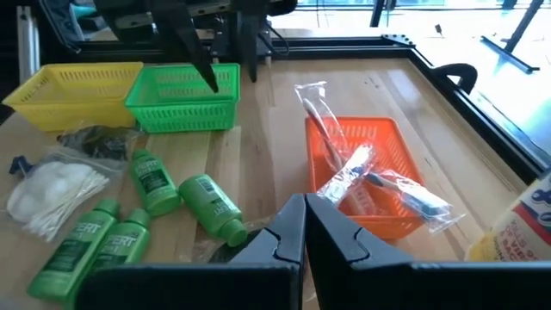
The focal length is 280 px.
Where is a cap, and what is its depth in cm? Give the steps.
Position in the image: (232, 231)
Edges: (225, 224), (243, 241)
Apparent size = sqrt((243 - 225)^2 + (241 - 224)^2) = 25 px
Actual size: about 2.5 cm
Depth = focal length * actual size / apparent size = 280 * 2.5 / 25 = 28.0 cm
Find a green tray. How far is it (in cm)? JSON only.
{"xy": [173, 103], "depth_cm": 36.4}
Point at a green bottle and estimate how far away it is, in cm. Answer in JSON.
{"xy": [60, 275], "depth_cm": 23.0}
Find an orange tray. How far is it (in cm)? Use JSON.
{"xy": [375, 130], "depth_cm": 35.3}
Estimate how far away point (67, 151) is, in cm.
34.0
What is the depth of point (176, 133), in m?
0.41
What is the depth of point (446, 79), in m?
0.51
